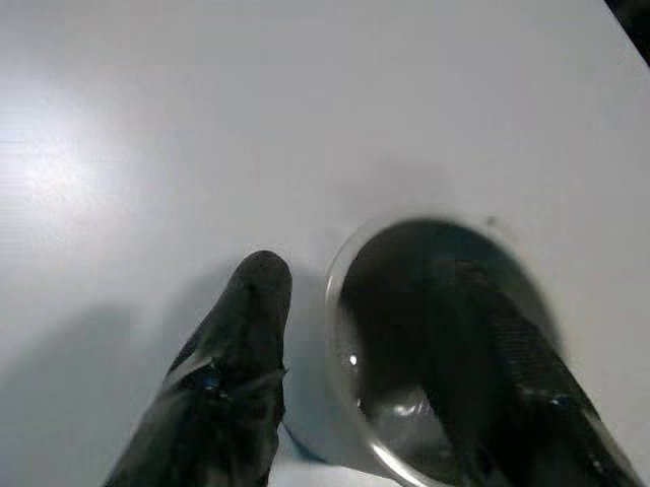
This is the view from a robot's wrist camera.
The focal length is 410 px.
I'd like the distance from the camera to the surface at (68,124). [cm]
17.2 cm
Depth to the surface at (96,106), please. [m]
0.179 m
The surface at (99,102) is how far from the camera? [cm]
18.0 cm
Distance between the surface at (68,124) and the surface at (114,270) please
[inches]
2.7 in
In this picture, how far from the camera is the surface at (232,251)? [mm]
172 mm
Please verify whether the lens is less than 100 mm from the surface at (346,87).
no
